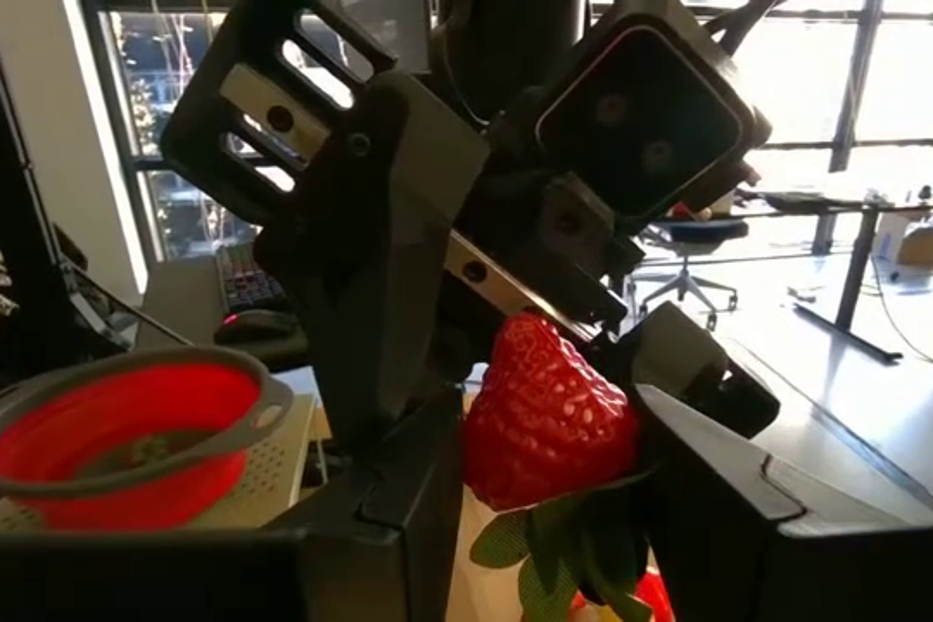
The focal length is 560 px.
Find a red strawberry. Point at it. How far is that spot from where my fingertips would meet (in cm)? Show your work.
Where the fingertips would meet: pixel (553, 406), depth ≈ 10.9 cm
Red strawberry: pixel (552, 424), depth ≈ 8.8 cm
Ahead = object depth - fingertip depth = 8.8 - 10.9 = -2.1 cm
Right of the fingertips ≈ -0.2 cm
Down from the fingertips ≈ -0.1 cm
Straight-line distance = √(ahead² + right² + down²) = √((-2.1)² + (-0.2)² + (-0.1)²) = 2.1 cm
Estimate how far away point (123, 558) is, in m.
0.033
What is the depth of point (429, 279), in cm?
9.5
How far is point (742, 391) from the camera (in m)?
0.173
